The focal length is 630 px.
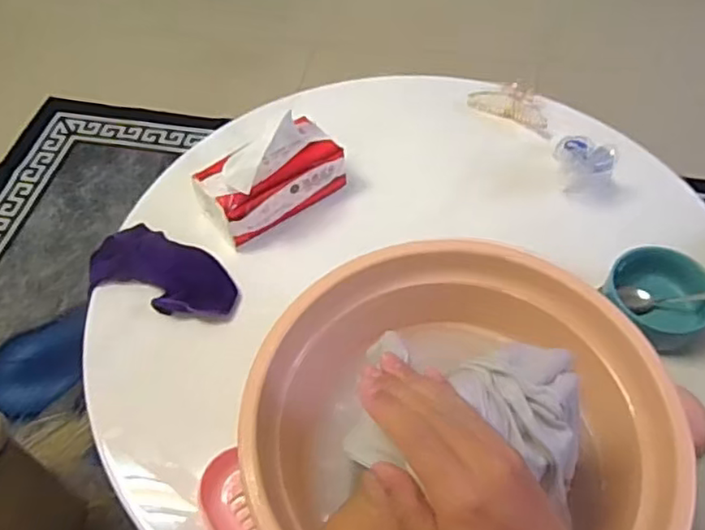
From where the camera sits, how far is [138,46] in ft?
6.487

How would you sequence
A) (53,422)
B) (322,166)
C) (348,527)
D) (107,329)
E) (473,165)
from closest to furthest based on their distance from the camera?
(348,527) → (107,329) → (322,166) → (473,165) → (53,422)

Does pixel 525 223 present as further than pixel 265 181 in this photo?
Yes

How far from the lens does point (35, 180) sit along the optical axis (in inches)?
57.62

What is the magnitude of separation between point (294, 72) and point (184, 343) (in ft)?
3.792

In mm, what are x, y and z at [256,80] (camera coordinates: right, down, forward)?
(-263, -506, 1723)

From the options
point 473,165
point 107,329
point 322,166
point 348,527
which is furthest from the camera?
point 473,165

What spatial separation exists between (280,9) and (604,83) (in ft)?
3.382

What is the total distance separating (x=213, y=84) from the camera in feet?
5.647

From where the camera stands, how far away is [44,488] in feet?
3.067

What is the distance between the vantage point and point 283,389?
0.575 meters

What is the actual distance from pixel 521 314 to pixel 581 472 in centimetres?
28.5

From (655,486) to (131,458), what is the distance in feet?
1.663

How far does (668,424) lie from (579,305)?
4.87 inches

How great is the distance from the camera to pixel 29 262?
4.288 feet

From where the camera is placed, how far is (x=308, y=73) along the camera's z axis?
67.86 inches

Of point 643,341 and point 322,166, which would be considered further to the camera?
point 322,166

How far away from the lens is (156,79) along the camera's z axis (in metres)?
1.765

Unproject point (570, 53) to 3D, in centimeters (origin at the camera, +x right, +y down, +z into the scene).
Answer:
(64.2, -62.3, 185.4)

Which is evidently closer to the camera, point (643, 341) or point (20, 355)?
point (643, 341)

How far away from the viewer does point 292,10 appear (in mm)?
2007

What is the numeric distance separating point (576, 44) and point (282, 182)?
1.415 metres

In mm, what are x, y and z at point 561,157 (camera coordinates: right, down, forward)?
(279, -144, 841)
